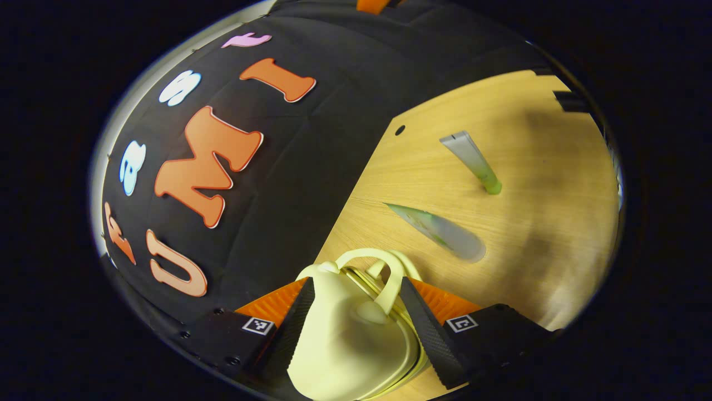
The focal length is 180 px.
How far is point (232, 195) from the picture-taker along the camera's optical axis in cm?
52.2

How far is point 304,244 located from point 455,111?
2.513 ft

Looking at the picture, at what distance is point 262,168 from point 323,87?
0.459 meters

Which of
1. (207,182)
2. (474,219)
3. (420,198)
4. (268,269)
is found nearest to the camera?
(474,219)

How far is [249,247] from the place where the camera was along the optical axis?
0.573 m

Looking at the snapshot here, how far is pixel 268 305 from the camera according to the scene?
0.288ft

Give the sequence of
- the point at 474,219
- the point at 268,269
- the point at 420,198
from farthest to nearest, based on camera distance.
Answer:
the point at 268,269 → the point at 420,198 → the point at 474,219

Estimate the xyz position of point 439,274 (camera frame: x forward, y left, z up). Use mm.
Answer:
(259, -142, -137)

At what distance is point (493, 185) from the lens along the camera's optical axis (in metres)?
0.213

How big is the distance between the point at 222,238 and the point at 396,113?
977 mm

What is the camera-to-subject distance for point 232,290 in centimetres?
54.2

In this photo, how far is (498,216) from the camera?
8.41 inches

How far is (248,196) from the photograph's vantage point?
0.552 meters

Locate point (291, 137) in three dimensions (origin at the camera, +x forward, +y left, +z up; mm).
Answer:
(581, 235, 275)

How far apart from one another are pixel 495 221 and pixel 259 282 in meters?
0.809

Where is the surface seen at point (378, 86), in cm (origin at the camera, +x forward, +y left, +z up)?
(68.9, -10.9, 65.0)

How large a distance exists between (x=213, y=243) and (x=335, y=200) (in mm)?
532

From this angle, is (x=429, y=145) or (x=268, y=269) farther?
(x=268, y=269)

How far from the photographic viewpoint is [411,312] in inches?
4.15

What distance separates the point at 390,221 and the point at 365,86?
2.331ft

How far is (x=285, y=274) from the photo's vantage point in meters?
0.655

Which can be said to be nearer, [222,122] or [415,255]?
[415,255]

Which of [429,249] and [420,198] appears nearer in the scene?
[429,249]
